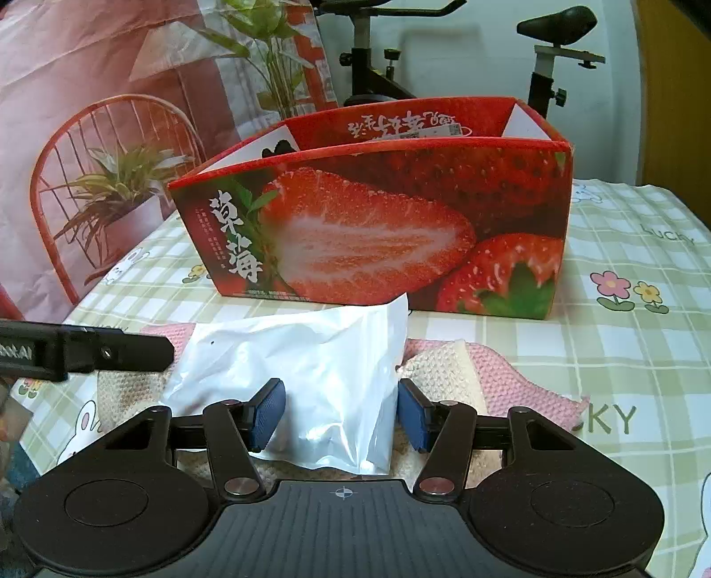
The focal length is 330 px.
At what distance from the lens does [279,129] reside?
38.8 centimetres

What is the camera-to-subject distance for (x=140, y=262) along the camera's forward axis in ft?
1.541

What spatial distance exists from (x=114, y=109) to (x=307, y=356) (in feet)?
2.230

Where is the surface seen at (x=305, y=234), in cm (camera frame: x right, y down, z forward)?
(-2.5, -5.5, 23.7)

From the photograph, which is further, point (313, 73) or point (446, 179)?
point (313, 73)

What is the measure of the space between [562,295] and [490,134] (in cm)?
21.4

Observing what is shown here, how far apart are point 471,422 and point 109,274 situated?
23.64 inches

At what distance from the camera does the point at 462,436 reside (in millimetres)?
73

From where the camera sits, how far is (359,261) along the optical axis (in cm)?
23.6

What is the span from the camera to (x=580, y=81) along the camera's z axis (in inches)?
27.00

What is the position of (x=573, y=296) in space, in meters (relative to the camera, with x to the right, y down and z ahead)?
(0.188, -0.011, 0.218)

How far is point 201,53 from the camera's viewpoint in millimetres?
549

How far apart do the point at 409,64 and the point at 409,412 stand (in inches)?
54.37

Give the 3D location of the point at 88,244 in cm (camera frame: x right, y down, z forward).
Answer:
(-50.5, -13.3, 51.5)

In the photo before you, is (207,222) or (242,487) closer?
(242,487)

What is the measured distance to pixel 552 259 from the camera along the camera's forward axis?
0.582 ft

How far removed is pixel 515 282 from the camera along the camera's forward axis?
20.0cm

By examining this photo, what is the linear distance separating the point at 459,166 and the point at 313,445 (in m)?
0.160

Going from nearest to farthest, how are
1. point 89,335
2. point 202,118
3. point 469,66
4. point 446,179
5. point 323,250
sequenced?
point 89,335 → point 446,179 → point 323,250 → point 202,118 → point 469,66

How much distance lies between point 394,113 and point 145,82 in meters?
0.553

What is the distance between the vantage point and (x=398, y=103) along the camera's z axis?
33.5 cm

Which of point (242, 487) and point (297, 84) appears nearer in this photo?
point (242, 487)

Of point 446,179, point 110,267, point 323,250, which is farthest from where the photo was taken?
point 110,267
